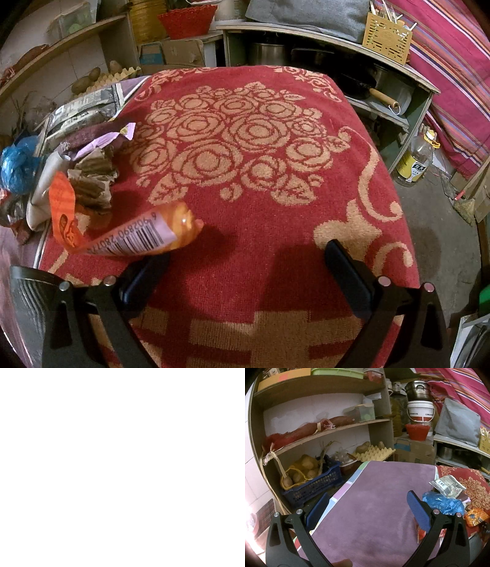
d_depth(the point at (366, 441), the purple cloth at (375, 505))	64.4 centimetres
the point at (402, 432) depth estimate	99.8 centimetres
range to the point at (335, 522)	22.1 centimetres
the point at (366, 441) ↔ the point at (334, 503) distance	72.2 centimetres
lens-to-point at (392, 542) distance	15.4 centimetres
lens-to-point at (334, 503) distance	29.0 centimetres
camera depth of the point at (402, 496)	27.6 centimetres
